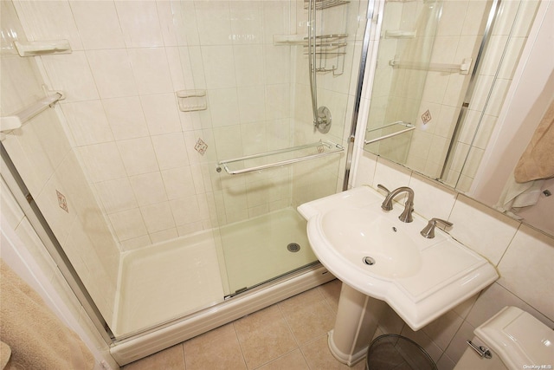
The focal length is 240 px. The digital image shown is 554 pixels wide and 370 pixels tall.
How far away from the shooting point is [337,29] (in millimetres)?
1371

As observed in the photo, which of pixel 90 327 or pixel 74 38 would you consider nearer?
pixel 90 327

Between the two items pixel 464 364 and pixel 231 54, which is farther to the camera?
pixel 231 54

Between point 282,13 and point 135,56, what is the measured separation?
0.93m

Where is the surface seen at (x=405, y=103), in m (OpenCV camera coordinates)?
(0.59, -0.37, 1.11)

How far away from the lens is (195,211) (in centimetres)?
205

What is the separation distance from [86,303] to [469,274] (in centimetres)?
158

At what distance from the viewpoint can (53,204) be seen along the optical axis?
104 cm

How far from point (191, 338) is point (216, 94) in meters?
1.48

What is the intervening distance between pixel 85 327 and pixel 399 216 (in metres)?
1.46

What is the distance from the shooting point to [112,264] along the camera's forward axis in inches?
65.7

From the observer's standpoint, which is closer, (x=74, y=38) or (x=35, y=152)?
(x=35, y=152)

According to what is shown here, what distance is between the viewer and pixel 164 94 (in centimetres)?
162

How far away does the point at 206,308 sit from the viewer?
143 centimetres

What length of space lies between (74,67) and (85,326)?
1356mm

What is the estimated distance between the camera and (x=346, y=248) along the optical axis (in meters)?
1.08

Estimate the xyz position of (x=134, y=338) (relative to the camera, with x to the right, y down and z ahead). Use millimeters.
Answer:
(-757, 814, 1295)

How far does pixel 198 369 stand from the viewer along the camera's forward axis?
1299mm

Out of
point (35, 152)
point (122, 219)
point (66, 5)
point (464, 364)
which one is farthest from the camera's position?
point (122, 219)

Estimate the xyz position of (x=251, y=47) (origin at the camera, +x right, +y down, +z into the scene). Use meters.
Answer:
(-0.16, -0.85, 1.51)

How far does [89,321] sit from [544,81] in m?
1.88

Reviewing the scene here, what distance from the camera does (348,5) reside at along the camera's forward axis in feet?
4.16

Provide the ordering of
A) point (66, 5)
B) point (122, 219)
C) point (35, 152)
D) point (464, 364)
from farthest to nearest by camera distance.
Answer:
point (122, 219) → point (66, 5) → point (35, 152) → point (464, 364)
